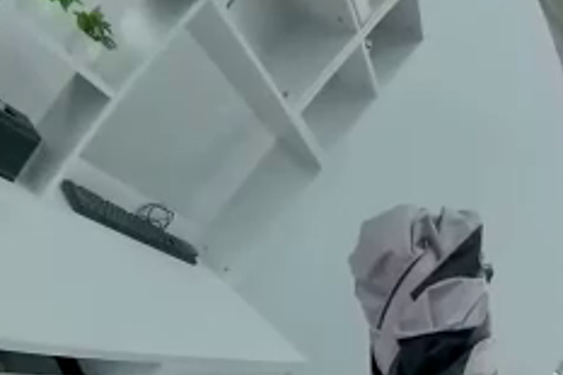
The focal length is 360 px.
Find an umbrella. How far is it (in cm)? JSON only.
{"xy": [421, 306], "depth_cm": 18.5}
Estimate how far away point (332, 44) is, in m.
0.946
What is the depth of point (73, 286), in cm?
46.1
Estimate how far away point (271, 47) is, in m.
1.029
